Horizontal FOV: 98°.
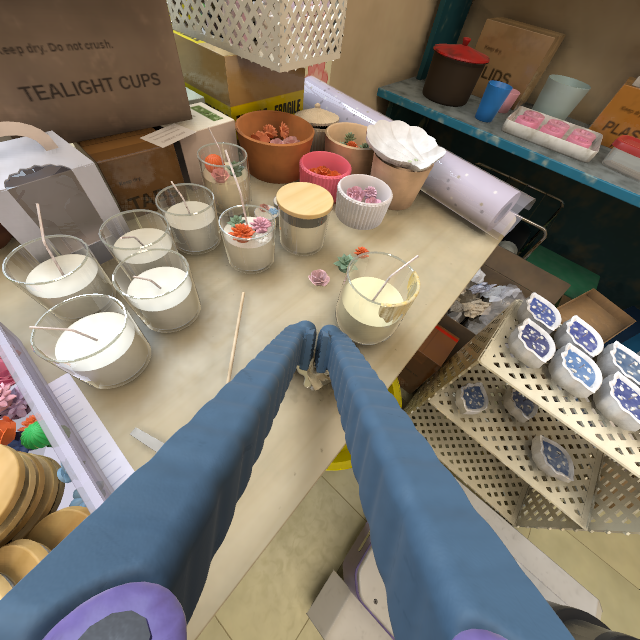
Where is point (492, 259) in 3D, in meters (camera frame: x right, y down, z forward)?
(0.707, -0.248, 1.135)

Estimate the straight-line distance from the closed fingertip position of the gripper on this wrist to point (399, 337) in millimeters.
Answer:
116

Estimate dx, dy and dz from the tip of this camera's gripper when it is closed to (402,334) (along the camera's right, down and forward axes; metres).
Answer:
(0.110, -0.009, 0.052)

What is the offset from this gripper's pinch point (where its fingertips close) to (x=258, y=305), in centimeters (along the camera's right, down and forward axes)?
(-7.4, -4.6, 5.1)

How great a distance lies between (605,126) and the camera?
92.9 cm

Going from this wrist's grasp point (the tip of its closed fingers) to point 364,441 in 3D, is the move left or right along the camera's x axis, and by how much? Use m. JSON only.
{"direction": "right", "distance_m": 0.024}

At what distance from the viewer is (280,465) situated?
0.254m

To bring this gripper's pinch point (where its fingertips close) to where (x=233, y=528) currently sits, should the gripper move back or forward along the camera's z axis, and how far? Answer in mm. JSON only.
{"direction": "back", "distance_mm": 77}

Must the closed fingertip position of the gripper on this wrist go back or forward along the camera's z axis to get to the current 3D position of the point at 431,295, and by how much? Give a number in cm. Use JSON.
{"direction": "forward", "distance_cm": 9.7}

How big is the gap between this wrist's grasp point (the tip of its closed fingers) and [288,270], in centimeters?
14.0

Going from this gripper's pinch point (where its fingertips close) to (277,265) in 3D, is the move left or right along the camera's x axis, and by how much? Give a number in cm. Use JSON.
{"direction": "left", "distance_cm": 5.6}

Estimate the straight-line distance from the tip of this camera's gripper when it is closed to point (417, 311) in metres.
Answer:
0.163

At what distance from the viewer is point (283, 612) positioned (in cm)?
71.8

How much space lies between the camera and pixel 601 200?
116.1 cm

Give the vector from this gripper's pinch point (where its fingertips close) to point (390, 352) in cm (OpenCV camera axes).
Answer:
(9.0, 1.2, 3.4)

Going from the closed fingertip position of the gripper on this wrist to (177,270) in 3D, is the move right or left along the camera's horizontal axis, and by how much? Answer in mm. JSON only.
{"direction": "left", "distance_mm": 158}

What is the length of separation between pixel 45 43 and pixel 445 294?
55.1 centimetres

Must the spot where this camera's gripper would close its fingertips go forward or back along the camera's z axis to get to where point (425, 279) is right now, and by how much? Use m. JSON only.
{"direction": "forward", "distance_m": 0.114}

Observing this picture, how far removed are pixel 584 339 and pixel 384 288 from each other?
0.556m

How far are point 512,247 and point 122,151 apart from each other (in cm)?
141.4
